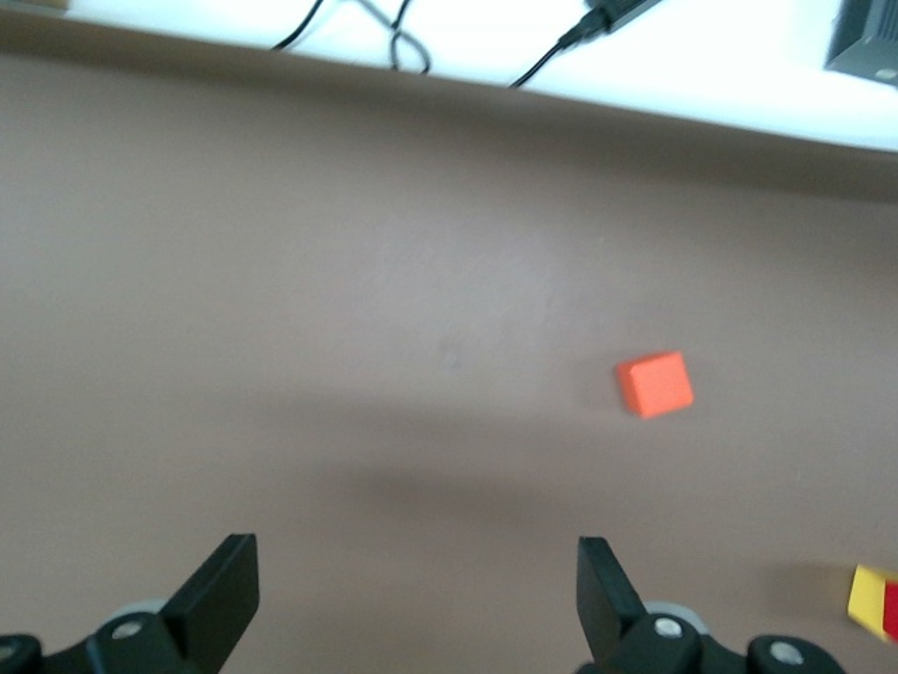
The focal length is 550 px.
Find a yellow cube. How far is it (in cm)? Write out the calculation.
Location: (866, 594)
Edge pixels: (872, 569), (872, 633)
Span in the image = 633 - 569 = 64 px
True span ~ 5.9 cm
Depth = focal length * true span / span in the image = 550 * 5.9 / 64 = 50.7 cm
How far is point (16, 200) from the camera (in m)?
0.560
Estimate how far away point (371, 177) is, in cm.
55.5
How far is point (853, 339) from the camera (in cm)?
55.0
